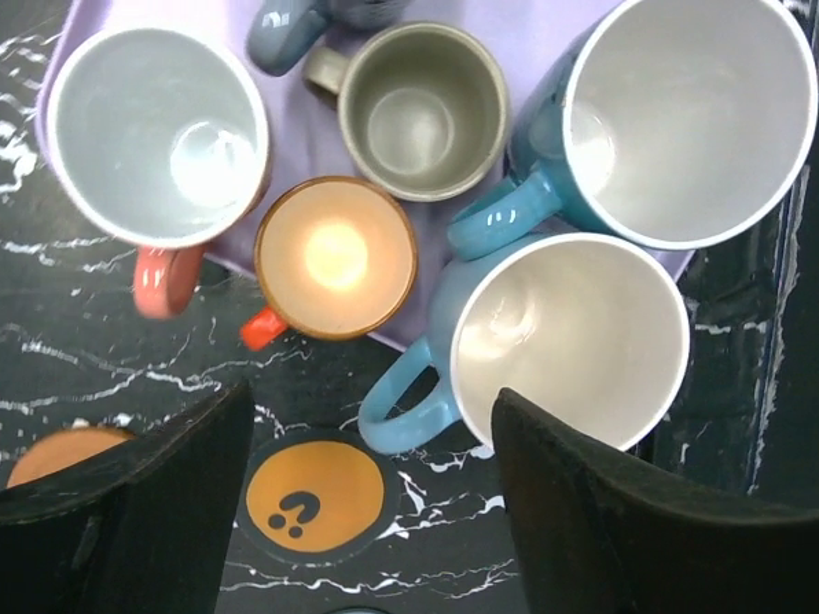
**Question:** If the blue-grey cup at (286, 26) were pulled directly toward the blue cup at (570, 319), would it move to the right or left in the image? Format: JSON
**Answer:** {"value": "right"}

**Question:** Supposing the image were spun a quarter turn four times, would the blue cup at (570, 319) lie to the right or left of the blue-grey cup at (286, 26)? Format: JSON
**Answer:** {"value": "right"}

